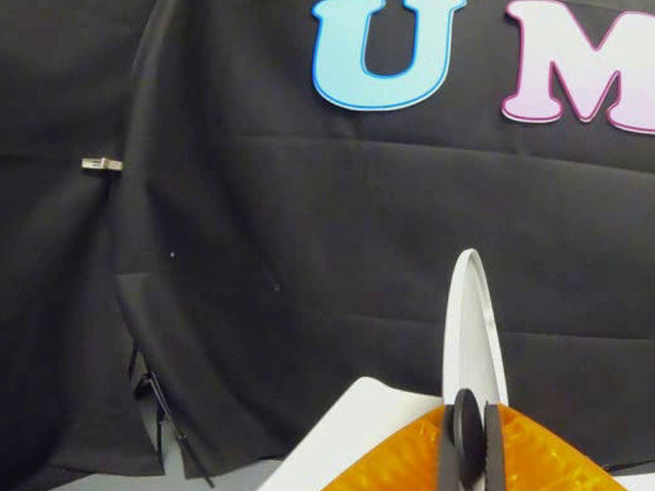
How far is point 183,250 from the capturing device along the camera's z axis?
0.998 meters

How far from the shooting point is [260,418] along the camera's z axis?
1040 millimetres

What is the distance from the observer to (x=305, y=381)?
37.18 inches

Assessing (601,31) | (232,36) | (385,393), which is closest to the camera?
(385,393)

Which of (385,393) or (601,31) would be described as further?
(601,31)

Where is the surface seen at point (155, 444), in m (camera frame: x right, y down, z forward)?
(-0.603, 0.677, 1.082)

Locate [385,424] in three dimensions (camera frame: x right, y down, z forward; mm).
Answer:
(53, 241, 449)

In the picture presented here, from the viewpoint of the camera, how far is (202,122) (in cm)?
93.0

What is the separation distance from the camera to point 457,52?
714mm

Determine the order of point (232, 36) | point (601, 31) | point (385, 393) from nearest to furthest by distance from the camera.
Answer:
point (385, 393) → point (601, 31) → point (232, 36)

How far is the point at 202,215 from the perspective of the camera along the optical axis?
3.152 feet

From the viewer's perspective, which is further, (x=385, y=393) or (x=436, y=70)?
(x=436, y=70)

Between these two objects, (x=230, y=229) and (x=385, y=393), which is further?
(x=230, y=229)

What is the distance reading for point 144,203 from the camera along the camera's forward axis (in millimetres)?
1003

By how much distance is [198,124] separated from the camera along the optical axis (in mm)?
935

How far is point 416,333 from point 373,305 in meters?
0.110

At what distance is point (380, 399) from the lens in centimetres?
50.7

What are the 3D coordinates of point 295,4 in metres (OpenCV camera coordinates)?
(-0.130, -0.625, 0.823)

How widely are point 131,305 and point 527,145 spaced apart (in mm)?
1019

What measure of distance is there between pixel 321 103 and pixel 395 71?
167 mm

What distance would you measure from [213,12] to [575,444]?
59.72 inches

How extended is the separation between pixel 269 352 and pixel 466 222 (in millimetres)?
568

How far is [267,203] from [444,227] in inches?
15.00
